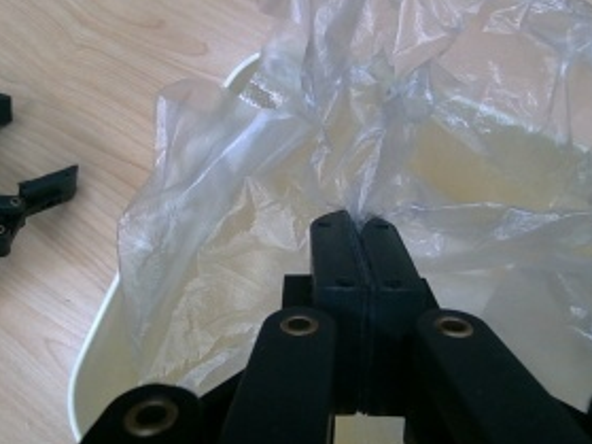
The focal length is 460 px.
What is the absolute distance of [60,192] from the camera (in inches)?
11.65

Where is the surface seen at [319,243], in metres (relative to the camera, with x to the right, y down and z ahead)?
(0.005, 0.005, 0.104)

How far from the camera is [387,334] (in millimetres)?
81

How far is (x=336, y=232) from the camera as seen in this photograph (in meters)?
0.116

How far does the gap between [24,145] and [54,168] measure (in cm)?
3.1

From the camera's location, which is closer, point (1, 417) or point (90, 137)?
point (1, 417)

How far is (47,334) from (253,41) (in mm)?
241

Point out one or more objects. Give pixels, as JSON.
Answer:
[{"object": "clear plastic bag", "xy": [453, 164]}]

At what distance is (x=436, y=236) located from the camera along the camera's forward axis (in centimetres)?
16.3

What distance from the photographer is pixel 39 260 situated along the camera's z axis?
0.309 metres

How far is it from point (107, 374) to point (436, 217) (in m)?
0.231

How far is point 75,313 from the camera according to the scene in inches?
11.77

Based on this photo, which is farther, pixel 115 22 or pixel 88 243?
pixel 115 22

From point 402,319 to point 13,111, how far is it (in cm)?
35.4

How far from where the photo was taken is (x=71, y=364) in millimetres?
293

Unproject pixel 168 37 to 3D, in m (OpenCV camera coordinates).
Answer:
(-0.093, -0.136, 0.339)

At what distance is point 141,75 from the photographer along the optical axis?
0.334 metres
